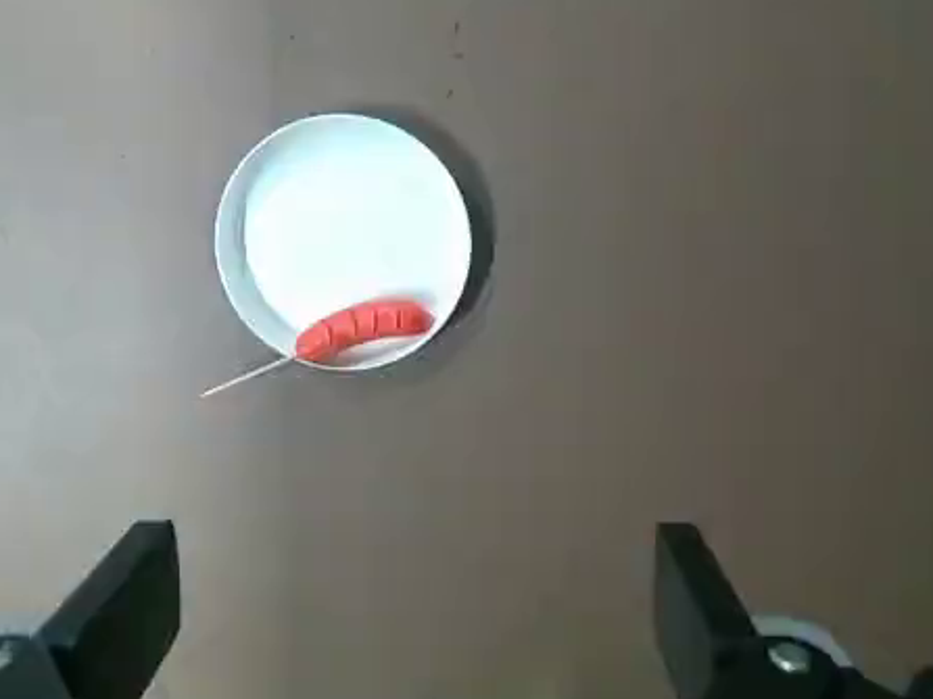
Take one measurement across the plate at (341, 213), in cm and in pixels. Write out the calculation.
Real size ≈ 18.6 cm
Edges: (343, 115), (343, 370)
Apparent size = 370 - 115 = 255 px
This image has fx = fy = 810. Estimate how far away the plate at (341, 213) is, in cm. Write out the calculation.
Distance from the camera = focal length * real size / apparent size = 810 * 18.6 / 255 = 59.1 cm
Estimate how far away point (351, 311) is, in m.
0.586
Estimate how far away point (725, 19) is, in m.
0.566
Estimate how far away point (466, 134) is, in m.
0.584
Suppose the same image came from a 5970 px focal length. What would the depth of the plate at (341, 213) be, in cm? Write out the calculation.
Distance from the camera = focal length * real size / apparent size = 5970 * 18.6 / 255 = 435.5 cm
